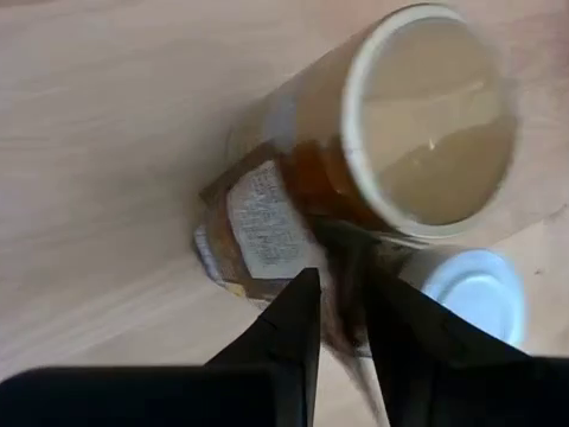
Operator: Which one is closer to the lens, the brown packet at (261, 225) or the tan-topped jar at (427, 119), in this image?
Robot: The tan-topped jar, by the look of it.
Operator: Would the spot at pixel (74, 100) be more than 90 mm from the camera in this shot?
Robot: yes
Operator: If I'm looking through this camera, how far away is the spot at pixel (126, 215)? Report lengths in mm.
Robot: That's 171 mm.
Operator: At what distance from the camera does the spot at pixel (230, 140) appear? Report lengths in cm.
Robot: 18.3 cm.
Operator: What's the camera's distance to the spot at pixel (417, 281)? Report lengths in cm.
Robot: The depth is 10.4 cm.
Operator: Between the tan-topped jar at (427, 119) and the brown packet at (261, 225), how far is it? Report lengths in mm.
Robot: 62 mm
